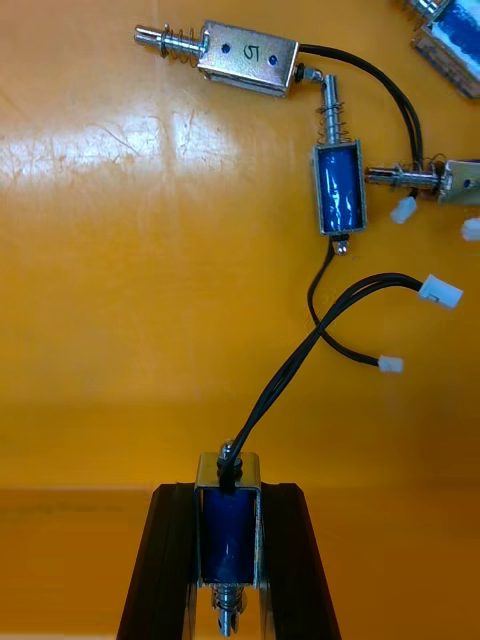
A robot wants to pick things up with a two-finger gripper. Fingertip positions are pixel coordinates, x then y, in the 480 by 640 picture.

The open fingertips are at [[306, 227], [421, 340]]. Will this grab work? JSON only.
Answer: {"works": false, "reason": "blocked"}

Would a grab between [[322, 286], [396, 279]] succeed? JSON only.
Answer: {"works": false, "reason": "too_narrow"}

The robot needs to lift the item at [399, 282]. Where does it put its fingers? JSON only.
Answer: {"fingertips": [[355, 247], [362, 316]]}

